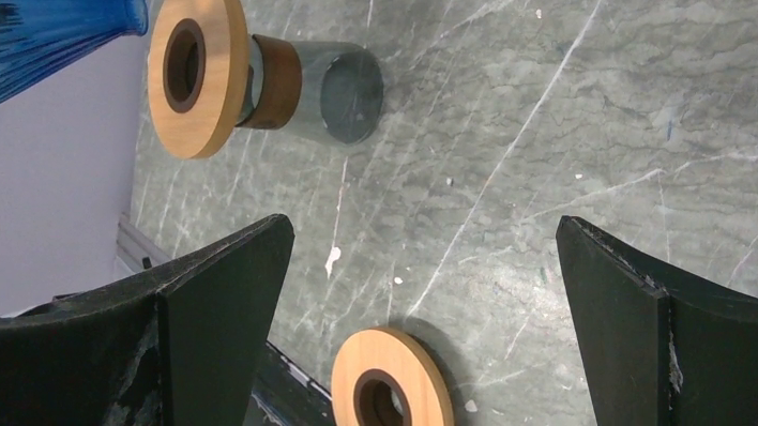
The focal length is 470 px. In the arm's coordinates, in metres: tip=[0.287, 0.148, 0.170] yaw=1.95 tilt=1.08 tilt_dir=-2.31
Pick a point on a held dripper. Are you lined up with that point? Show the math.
Held dripper: pixel (43, 9)
Where the gripper would land if lowered vertically: (604, 209)
Offset right in the picture ≈ -0.175 m
Offset up in the picture ≈ 0.093 m
Picture right, in the arm's axes = (cos(yaw), sin(yaw)) = (cos(1.95), sin(1.95)) = (-0.370, 0.929)
Picture up, in the arm's axes = (-sin(yaw), cos(yaw)) = (-0.929, -0.370)
Move = offset right · picture right + offset up · picture up = -0.175 · (-0.370, 0.929) + 0.093 · (-0.929, -0.370) = (-0.022, -0.197) m
Target = tip + move = (0.287, 0.148) + (-0.022, -0.197) = (0.265, -0.049) m
Distance to move = √((-0.022)² + (-0.197)²) = 0.198 m
Lined up (within 0.02 m)? 0.198 ≥ 0.02, so no
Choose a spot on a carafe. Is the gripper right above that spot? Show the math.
Carafe: pixel (199, 63)
Where the gripper would land if lowered vertically: (604, 209)
Offset right in the picture ≈ -0.192 m
Offset up in the picture ≈ 0.087 m
Picture right, in the arm's axes = (cos(yaw), sin(yaw)) = (cos(1.95), sin(1.95)) = (-0.370, 0.929)
Picture up, in the arm's axes = (-sin(yaw), cos(yaw)) = (-0.929, -0.370)
Move = offset right · picture right + offset up · picture up = -0.192 · (-0.370, 0.929) + 0.087 · (-0.929, -0.370) = (-0.010, -0.211) m
Target = tip + move = (0.287, 0.148) + (-0.010, -0.211) = (0.277, -0.063) m
Distance to move = √((-0.010)² + (-0.211)²) = 0.211 m
Lined up (within 0.02 m)? 0.211 ≥ 0.02, so no
